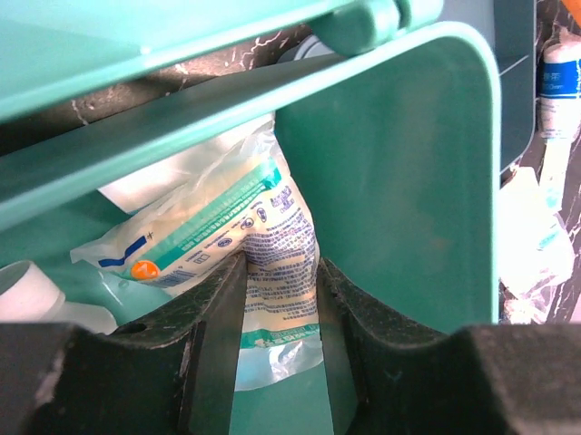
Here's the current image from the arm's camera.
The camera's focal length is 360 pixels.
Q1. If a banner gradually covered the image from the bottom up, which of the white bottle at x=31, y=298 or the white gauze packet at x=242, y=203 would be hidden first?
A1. the white bottle

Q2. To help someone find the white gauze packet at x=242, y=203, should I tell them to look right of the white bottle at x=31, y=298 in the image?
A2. yes

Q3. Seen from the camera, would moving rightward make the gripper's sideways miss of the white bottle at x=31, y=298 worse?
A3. yes

